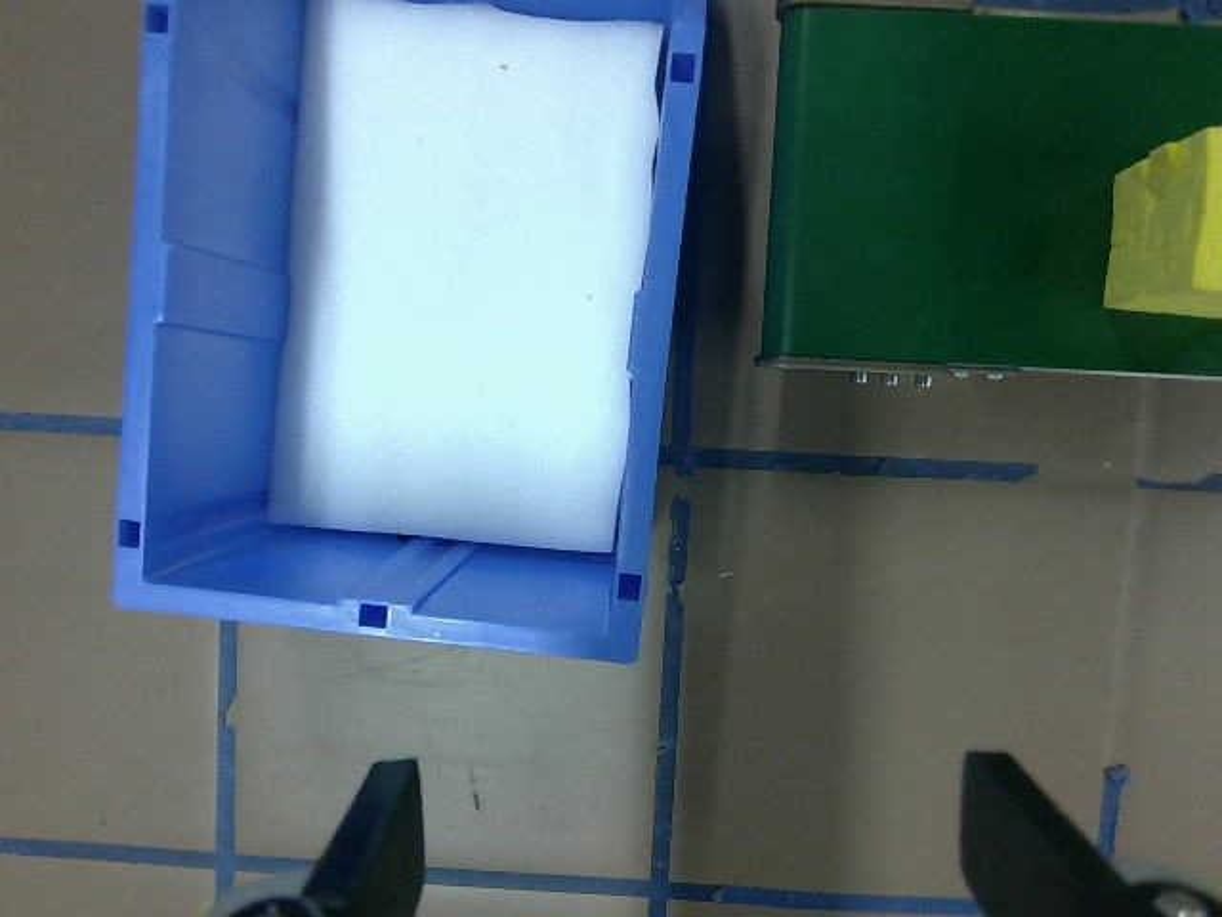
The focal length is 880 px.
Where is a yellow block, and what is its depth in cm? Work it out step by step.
Position in the image: (1169, 230)
Opposite edges: (1162, 146), (1162, 314)
Apparent span = 314 − 146 = 168 px
True span ≈ 6.4 cm
Depth = focal length × true span ÷ apparent span = 880 × 6.4 ÷ 168 = 33.5 cm
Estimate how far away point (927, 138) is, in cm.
37.8
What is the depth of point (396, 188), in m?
0.421
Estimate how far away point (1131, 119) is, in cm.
37.3
